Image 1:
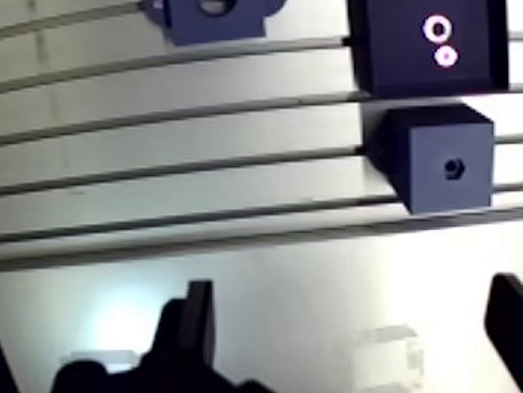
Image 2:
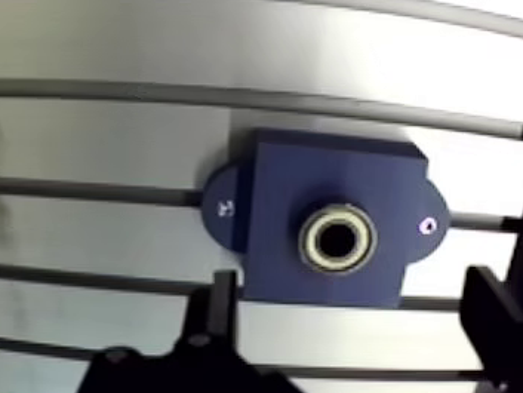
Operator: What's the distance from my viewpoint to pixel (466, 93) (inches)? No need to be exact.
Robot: 10
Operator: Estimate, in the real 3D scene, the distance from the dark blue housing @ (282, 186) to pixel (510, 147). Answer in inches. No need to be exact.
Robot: 5
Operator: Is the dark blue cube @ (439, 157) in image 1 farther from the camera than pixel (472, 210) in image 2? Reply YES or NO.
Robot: YES.
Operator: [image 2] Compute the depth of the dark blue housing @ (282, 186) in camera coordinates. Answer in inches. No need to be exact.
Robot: 9
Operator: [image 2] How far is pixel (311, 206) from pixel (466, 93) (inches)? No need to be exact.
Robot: 4
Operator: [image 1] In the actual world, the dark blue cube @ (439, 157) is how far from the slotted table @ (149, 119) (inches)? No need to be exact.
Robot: 10
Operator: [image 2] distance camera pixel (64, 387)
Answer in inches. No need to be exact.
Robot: 12
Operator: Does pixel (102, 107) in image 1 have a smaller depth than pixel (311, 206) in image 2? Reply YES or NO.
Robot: NO.
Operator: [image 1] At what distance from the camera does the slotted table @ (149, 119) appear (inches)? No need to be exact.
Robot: 20
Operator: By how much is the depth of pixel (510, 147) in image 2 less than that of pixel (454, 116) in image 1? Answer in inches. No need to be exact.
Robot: 8
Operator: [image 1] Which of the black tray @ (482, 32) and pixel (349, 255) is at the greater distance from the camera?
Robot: pixel (349, 255)
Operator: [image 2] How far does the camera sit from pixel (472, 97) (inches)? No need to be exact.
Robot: 10
